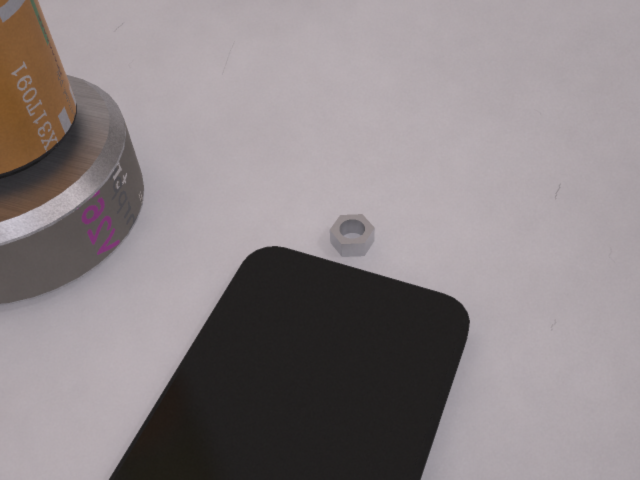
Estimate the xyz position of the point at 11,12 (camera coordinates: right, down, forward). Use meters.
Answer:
(-0.081, -0.060, 0.189)

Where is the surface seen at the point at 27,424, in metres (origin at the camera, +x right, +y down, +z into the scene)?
(-0.082, 0.052, 0.202)

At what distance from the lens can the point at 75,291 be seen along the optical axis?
0.23 metres

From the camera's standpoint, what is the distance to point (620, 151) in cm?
26.3

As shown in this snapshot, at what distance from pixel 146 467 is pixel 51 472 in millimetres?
29

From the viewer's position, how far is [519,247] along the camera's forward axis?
0.772ft

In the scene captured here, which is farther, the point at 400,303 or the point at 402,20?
the point at 402,20

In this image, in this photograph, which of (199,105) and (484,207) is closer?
(484,207)

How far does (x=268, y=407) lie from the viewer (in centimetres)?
19.3

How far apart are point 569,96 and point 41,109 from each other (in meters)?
0.20

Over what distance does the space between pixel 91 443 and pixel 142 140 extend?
126mm

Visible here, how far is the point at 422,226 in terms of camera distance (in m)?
0.24

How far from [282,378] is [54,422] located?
2.58 inches

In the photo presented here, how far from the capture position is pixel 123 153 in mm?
231

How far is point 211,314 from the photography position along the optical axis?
0.705 ft

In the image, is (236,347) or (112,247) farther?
(112,247)

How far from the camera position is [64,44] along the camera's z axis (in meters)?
0.33

